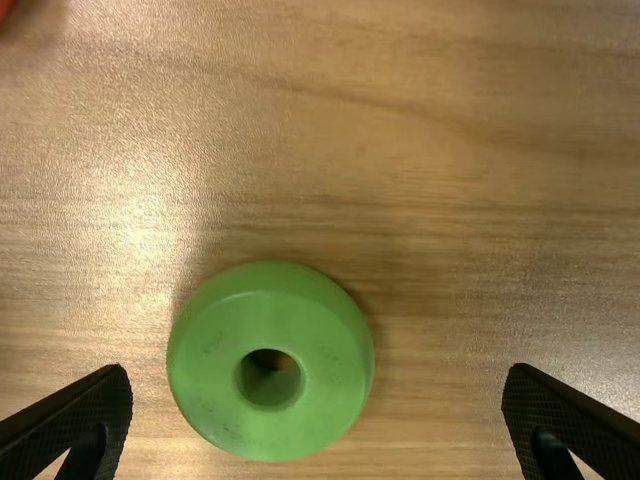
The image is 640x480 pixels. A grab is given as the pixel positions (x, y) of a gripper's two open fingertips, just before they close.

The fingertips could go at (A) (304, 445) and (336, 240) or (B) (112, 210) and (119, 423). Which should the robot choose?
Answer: A

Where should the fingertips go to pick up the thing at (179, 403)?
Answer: [[137, 321], [405, 367]]

